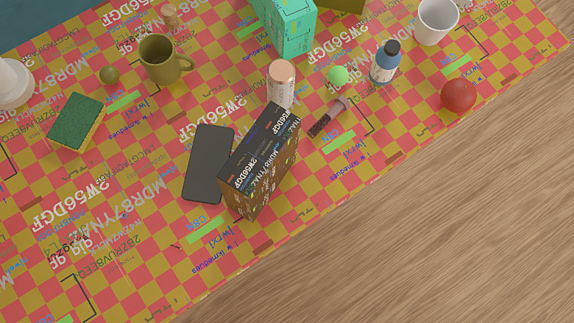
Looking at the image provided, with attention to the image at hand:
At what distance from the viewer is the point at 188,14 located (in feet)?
3.74

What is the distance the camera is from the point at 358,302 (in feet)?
5.98

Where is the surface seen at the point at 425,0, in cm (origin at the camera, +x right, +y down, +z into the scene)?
(28.7, -33.4, 107.9)

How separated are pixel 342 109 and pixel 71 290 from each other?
0.62 meters

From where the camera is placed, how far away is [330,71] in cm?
107.2

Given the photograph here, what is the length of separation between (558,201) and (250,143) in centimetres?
156.5

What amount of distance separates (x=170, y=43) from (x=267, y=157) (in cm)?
37.1

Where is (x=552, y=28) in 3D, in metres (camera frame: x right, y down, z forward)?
(0.592, -0.297, 1.157)

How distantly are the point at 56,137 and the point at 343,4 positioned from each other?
644mm

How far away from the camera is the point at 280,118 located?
2.759ft

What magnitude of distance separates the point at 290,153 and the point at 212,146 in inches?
7.38

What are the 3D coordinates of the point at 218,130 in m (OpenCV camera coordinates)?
(-0.137, -0.062, 1.054)

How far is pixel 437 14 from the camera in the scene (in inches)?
44.16

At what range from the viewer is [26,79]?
41.23 inches

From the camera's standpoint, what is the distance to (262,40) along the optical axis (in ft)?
3.70

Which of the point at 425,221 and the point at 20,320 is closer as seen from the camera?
the point at 20,320

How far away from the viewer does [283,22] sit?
3.190 feet

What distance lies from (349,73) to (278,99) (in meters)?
0.18

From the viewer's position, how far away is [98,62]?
1100mm
